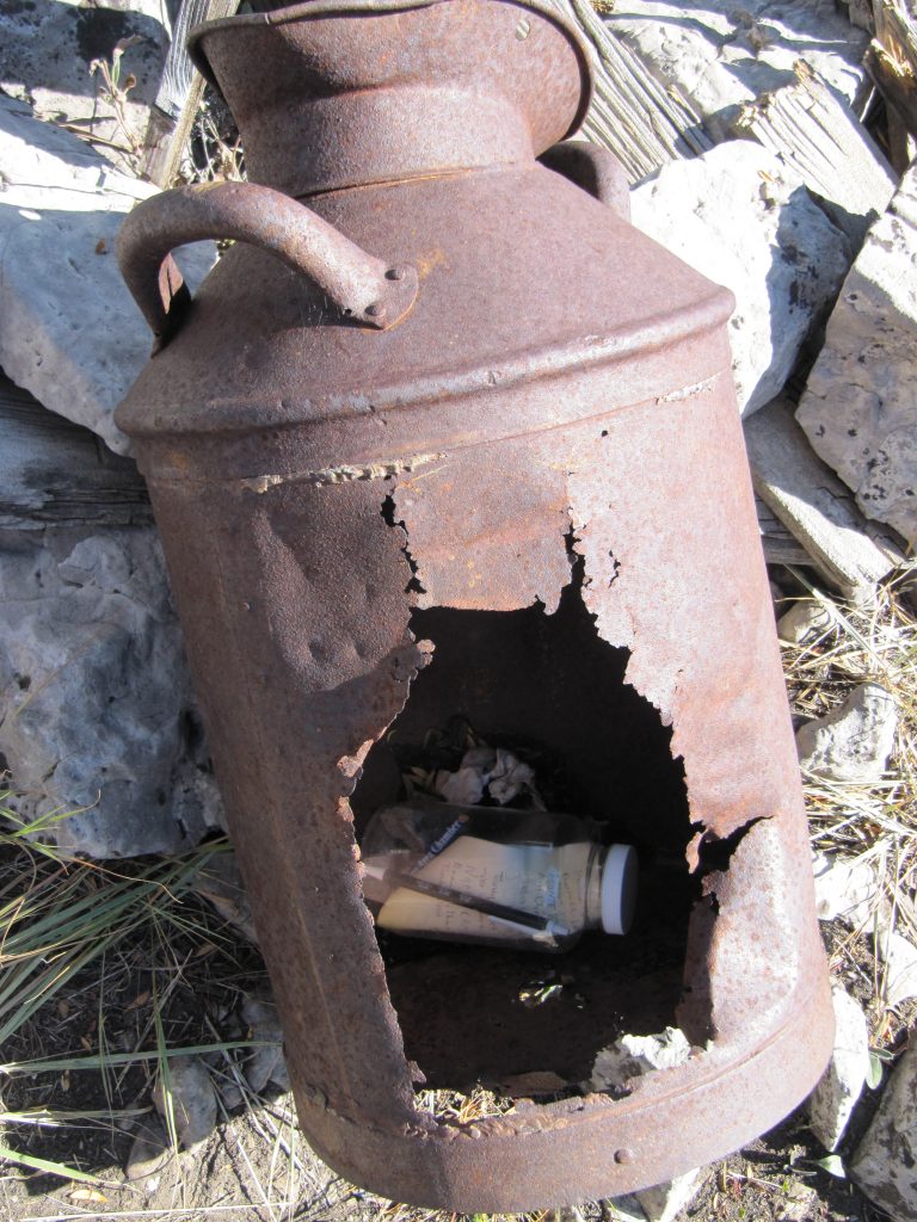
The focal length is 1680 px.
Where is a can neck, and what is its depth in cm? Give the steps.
Position in the image: (383, 139)
Endpoints: (246, 150), (527, 125)
Apparent size = √((527 - 246)² + (150 - 125)²) = 282 px
Physical size ≈ 14.0 cm
Depth = focal length · physical size / apparent size = 1680 · 14.0 / 282 = 83.4 cm
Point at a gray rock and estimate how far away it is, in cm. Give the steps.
Position in the image: (751, 253)
Endpoints: (705, 155), (795, 360)
Apparent size = √((795 - 705)² + (360 - 155)²) = 224 px
Physical size ≈ 14.3 cm
Depth = focal length · physical size / apparent size = 1680 · 14.3 / 224 = 107.2 cm
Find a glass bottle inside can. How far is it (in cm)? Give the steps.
Position in the image: (494, 875)
Endpoints: (362, 858), (635, 889)
Apparent size = √((635 - 362)² + (889 - 858)²) = 275 px
Physical size ≈ 16.2 cm
Depth = focal length · physical size / apparent size = 1680 · 16.2 / 275 = 99.0 cm
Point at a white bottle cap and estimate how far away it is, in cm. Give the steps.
Position in the image: (619, 888)
Endpoints: (615, 932), (621, 845)
Apparent size = √((621 - 615)² + (932 - 845)²) = 87 px
Physical size ≈ 5.0 cm
Depth = focal length · physical size / apparent size = 1680 · 5.0 / 87 = 96.6 cm
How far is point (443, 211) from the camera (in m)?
0.814
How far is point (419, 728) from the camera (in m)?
1.134
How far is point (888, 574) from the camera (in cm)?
113.1
